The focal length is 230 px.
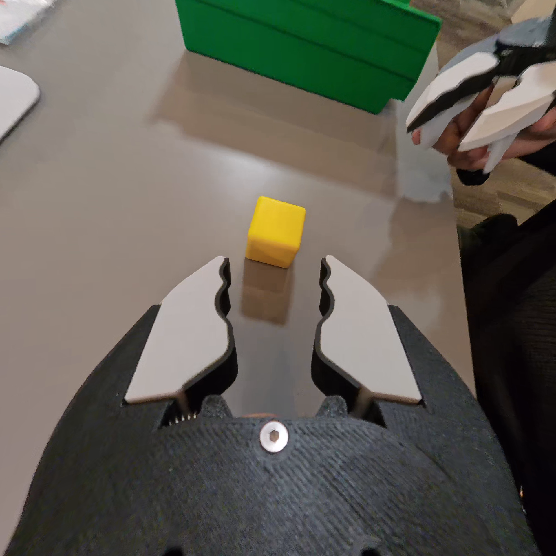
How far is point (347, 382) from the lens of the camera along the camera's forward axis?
65 millimetres

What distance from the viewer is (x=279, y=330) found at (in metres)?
0.200

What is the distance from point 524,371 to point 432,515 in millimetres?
305

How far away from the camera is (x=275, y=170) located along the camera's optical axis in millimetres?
257

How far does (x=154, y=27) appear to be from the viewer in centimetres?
29.6

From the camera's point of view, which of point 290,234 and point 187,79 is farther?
point 187,79

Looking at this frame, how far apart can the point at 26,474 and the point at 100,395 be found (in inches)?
6.17

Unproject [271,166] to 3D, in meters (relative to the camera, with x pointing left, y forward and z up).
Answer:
(0.007, 0.258, 0.123)

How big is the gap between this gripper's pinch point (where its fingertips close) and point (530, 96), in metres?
0.202

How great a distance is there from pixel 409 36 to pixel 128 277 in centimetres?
36.0

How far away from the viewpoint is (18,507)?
135mm

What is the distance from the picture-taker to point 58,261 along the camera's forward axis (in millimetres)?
183

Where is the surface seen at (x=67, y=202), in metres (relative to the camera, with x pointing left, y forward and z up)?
(0.180, 0.200, 0.064)

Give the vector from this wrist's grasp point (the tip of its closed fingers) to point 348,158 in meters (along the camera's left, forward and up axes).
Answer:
(-0.088, 0.142, 0.137)

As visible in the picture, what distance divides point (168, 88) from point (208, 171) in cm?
12.3

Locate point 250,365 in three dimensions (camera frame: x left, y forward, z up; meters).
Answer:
(0.022, 0.186, -0.070)

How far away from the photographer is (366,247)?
9.73 inches

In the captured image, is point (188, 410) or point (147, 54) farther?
point (147, 54)

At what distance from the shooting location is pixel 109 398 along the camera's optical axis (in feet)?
0.199

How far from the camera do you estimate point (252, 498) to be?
0.137 feet

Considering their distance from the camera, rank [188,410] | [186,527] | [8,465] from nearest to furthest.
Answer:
[186,527]
[188,410]
[8,465]

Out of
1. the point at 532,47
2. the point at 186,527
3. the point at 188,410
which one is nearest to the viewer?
the point at 186,527

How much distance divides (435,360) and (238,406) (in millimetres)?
147

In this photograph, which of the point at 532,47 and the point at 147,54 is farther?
the point at 147,54

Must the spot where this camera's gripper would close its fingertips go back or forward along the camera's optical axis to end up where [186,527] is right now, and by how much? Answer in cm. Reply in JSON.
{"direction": "back", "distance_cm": 10.5}

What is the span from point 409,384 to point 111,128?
1.047ft

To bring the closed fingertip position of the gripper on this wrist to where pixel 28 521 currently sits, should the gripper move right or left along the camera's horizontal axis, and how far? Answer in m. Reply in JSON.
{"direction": "left", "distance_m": 0.043}
